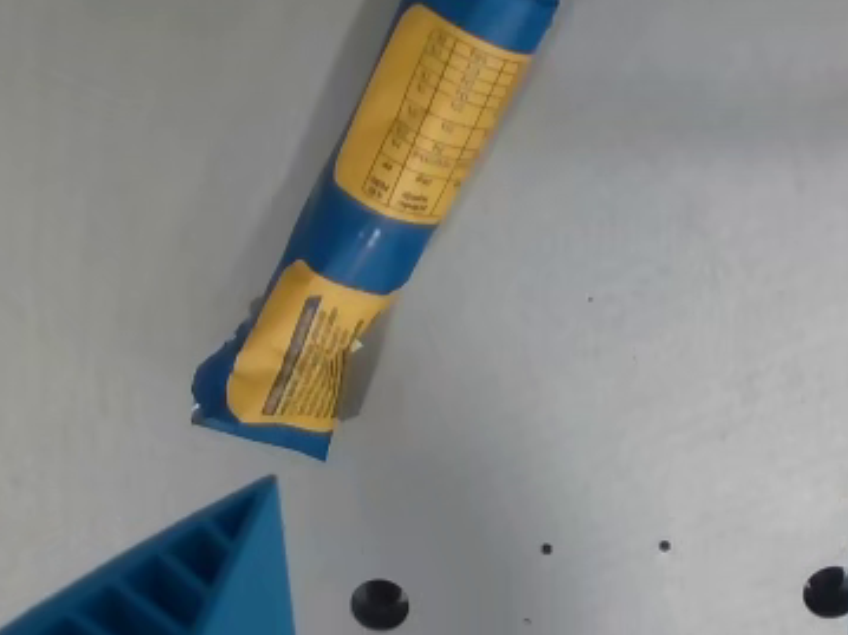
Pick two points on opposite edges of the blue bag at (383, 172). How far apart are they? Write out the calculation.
Real size ≈ 3.1 cm
Opposite edges: (338, 149), (450, 208)
Size in pixels = √((450 - 338)² + (208 - 149)²) = 127 px
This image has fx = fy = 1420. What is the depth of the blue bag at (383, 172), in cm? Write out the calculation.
Distance from the camera = focal length · real size / size in pixels = 1420 · 3.1 / 127 = 34.7 cm
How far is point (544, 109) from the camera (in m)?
0.38
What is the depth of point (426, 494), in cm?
43.2
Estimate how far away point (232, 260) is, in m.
0.40
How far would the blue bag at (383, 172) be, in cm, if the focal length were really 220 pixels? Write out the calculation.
Distance from the camera = focal length · real size / size in pixels = 220 · 3.1 / 127 = 5.4 cm
